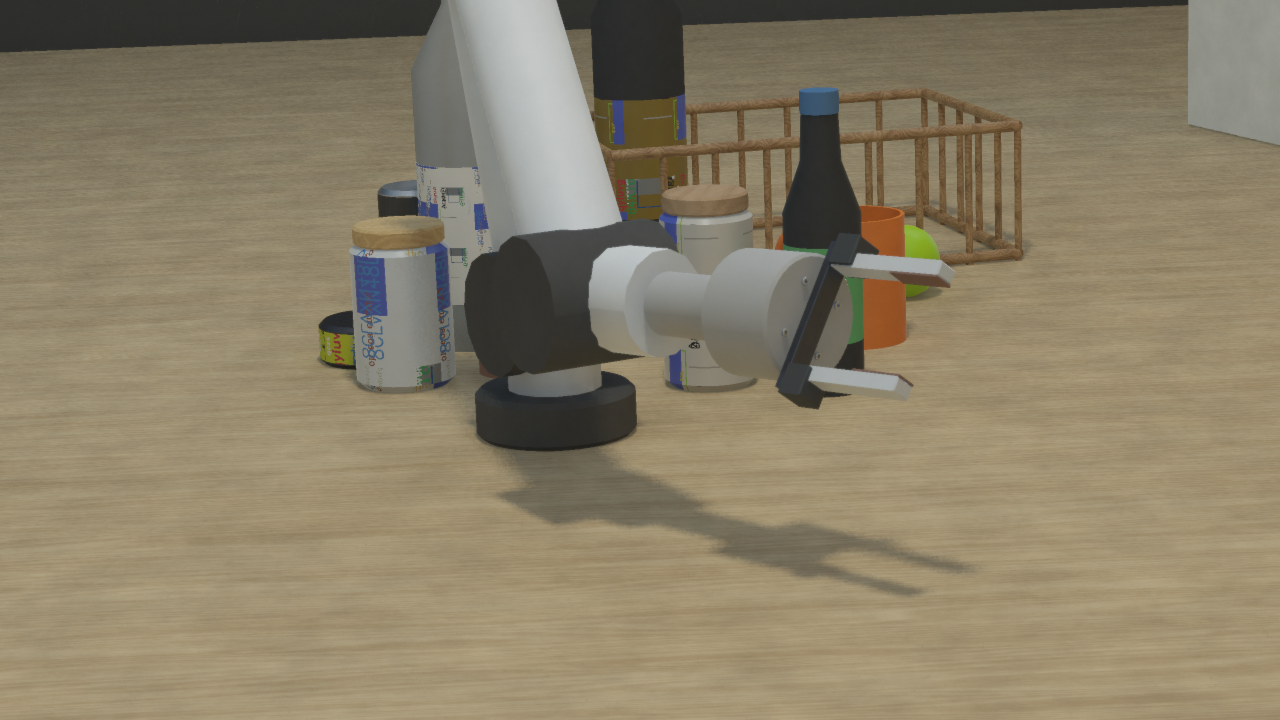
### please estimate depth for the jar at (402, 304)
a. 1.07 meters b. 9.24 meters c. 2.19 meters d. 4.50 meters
c

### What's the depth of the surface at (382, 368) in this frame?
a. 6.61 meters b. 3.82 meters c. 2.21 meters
c

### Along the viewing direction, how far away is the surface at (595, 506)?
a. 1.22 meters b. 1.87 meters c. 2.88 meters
b

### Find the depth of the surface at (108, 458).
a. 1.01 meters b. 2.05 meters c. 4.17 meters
b

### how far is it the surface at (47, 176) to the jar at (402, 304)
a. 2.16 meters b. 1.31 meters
b

